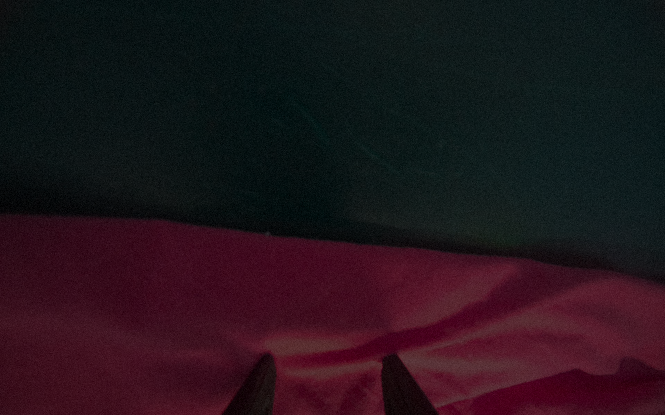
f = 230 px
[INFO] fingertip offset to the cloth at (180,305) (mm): 44 to the left; 35 up; 9 back
